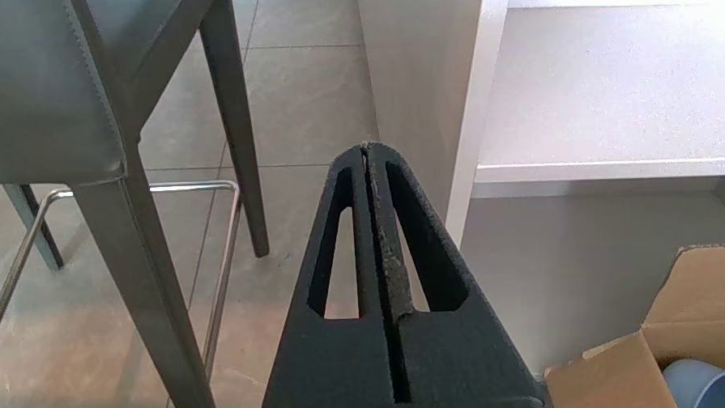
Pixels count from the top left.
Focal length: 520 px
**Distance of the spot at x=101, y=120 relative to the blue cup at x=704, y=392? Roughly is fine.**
approximately 24 inches

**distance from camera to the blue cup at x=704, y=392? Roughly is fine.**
approximately 22 inches

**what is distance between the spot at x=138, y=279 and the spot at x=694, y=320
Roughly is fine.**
approximately 22 inches

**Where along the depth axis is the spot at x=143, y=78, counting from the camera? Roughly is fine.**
approximately 13 inches

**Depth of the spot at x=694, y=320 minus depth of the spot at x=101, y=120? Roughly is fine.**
approximately 11 inches

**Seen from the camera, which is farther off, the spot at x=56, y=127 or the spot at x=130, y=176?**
the spot at x=130, y=176

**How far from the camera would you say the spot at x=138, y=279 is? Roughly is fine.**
approximately 15 inches

